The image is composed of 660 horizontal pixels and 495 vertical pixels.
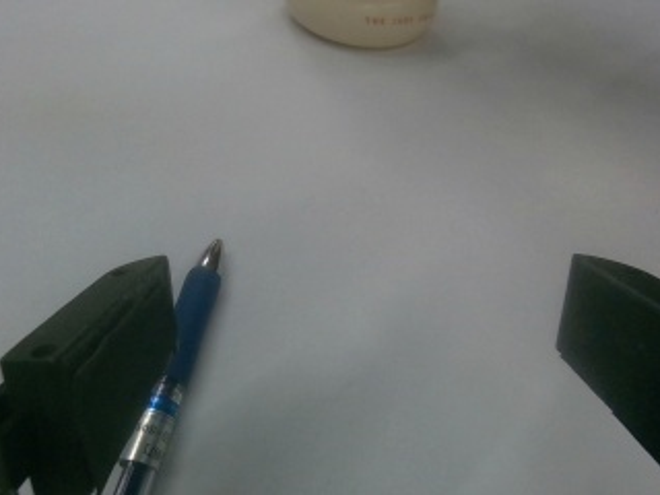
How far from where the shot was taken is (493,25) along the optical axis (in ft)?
1.12

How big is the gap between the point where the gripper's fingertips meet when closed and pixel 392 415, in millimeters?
49

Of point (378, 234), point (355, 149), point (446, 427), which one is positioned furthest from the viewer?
point (355, 149)

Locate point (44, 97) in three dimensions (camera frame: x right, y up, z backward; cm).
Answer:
(-13.9, 7.3, -21.4)

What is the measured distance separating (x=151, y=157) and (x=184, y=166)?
0.050 ft

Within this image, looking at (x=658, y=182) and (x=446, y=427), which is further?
(x=658, y=182)

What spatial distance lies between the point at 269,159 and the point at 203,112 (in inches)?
1.89

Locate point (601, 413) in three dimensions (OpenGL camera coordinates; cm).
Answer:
(8.7, -5.3, -14.4)

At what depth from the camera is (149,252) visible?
0.532ft

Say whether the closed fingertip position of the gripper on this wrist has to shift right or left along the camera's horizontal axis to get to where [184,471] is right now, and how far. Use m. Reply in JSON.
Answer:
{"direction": "left", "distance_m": 0.047}

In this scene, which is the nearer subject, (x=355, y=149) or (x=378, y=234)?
(x=378, y=234)

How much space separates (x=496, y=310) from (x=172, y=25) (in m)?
0.25

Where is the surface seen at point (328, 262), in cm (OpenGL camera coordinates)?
(0.0, -0.6, -17.0)

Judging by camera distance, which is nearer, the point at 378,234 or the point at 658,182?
the point at 378,234

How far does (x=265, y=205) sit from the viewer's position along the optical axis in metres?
0.19

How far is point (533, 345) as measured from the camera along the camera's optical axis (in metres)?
0.16

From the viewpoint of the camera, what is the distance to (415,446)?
13.0 cm

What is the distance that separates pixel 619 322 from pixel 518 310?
0.09 metres

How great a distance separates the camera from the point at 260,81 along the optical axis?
0.813 feet

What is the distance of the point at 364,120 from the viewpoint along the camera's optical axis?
0.772ft

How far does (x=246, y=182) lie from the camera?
0.19 meters

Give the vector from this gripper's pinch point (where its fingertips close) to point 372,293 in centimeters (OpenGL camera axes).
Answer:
(0.7, -0.9, -4.9)

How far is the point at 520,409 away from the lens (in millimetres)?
141

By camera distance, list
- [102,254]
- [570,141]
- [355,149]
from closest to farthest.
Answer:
[102,254] → [355,149] → [570,141]

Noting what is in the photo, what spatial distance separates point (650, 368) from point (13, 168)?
21.8 cm

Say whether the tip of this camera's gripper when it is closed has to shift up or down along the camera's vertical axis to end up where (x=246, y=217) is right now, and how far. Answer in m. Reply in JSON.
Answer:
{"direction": "up", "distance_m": 0.020}

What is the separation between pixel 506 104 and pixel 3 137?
0.26 m
